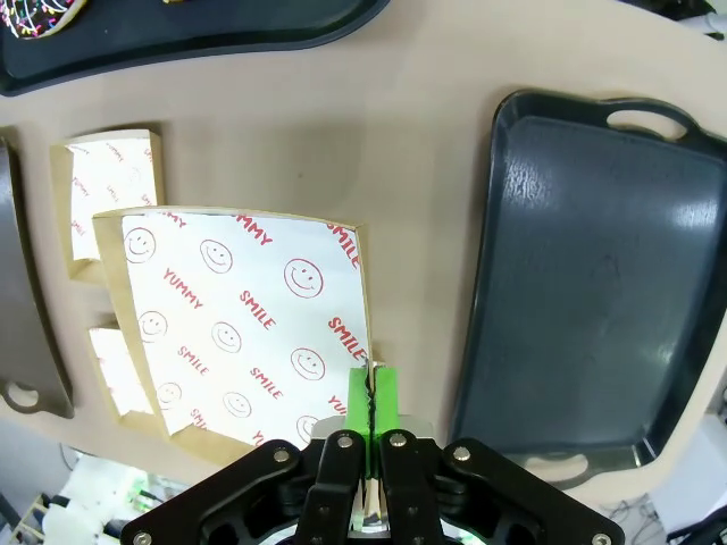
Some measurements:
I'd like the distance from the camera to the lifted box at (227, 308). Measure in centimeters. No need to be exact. Approximately 16 cm.
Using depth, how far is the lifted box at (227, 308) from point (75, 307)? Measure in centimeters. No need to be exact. 37 cm or so.
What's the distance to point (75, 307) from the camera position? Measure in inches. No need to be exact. 16 in, roughly.
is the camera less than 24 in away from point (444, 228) Yes.
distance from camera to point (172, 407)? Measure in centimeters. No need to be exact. Its depth is about 20 cm.
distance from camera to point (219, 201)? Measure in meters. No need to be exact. It's roughly 0.34 m from the lens.
